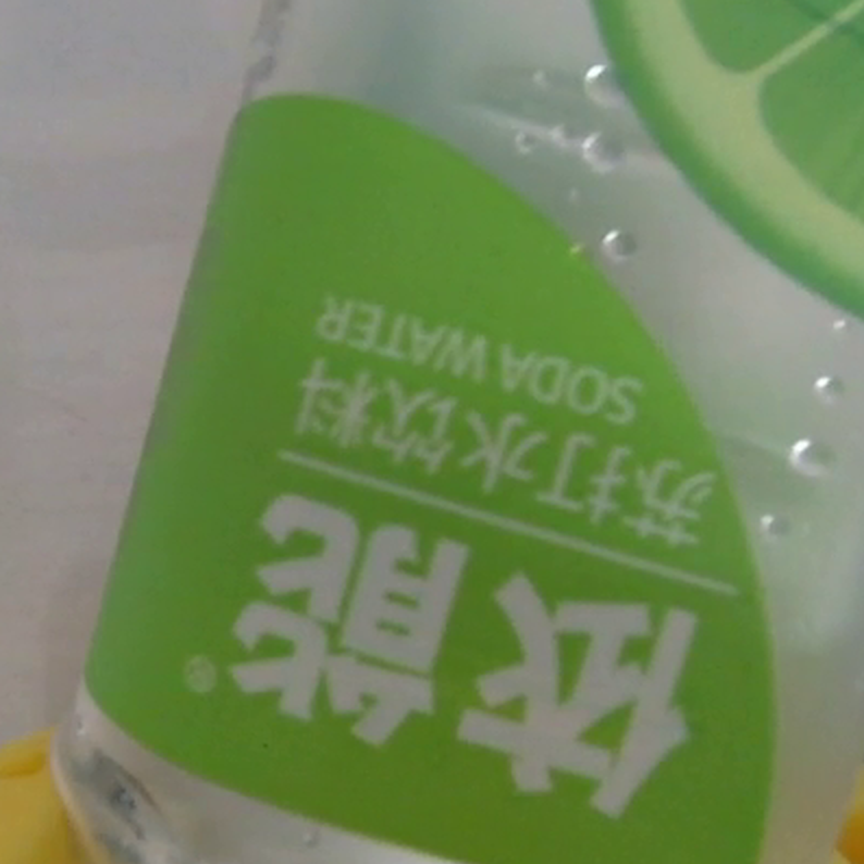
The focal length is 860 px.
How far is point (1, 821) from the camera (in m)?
0.069
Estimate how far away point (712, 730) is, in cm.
4.8
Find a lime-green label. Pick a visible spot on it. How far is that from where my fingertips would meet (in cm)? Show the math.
Where the fingertips would meet: pixel (396, 765), depth ≈ 9.4 cm
Lime-green label: pixel (432, 601), depth ≈ 4.7 cm
Forward = object depth − fingertip depth = 4.7 − 9.4 = -4.7 cm
Right of the fingertips ≈ 0.1 cm
Down from the fingertips ≈ -2.6 cm
Distance = √(forward² + right² + down²) = √((-4.7)² + 0.1² + (-2.6)²) = 5.4 cm
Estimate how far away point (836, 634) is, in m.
0.050
